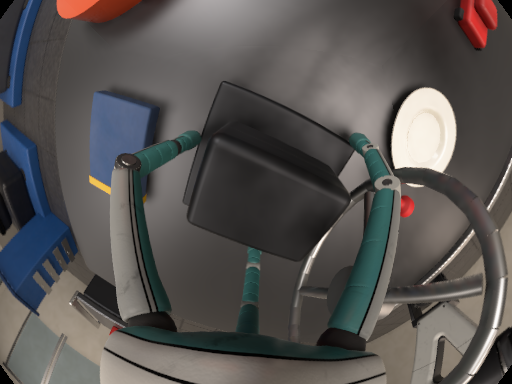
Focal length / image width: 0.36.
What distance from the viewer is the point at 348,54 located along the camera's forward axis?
12.3cm

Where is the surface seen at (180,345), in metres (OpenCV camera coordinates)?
(-0.013, 0.026, 0.022)

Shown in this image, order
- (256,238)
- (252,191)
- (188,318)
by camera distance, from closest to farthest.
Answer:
(252,191) < (256,238) < (188,318)

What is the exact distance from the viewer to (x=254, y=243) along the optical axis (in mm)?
144

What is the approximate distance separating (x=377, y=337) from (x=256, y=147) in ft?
19.170

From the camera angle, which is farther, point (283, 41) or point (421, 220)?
point (421, 220)

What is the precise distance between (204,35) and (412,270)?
51.1 cm

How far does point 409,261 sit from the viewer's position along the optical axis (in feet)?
0.836

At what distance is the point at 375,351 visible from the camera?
289.9 cm

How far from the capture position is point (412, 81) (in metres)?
0.123

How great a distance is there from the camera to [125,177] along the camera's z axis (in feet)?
0.221

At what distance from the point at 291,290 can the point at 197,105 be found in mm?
315

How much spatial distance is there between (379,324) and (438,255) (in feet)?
12.940

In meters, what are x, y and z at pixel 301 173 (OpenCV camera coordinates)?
(0.029, -0.012, 0.115)

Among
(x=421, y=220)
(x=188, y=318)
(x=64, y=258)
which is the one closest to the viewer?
(x=421, y=220)

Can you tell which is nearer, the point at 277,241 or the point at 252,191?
the point at 252,191

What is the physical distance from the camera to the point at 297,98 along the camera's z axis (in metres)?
0.151

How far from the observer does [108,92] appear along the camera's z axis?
141 mm

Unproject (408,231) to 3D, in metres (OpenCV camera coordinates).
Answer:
(0.239, 0.062, 0.218)

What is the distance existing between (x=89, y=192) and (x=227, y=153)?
0.285m

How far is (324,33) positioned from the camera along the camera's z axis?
116mm

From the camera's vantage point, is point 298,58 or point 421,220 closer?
point 298,58

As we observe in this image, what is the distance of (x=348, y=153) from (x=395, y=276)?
31.0cm
